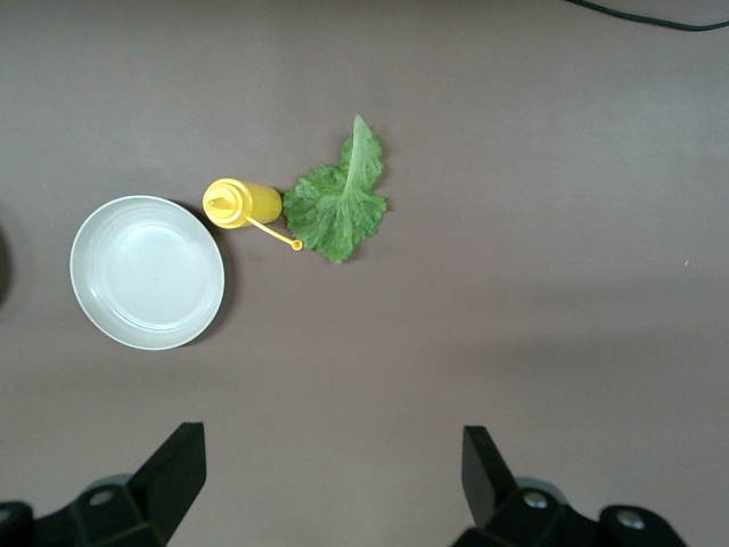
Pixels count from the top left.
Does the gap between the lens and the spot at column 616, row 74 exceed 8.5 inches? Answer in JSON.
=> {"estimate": true}
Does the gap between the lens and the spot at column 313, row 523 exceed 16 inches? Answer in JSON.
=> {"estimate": true}
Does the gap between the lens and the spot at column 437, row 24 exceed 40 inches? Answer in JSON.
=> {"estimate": false}
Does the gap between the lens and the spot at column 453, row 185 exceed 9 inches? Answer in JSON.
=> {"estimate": true}
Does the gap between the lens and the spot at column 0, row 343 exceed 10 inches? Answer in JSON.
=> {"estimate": true}
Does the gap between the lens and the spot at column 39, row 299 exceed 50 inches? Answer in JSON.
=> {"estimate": false}
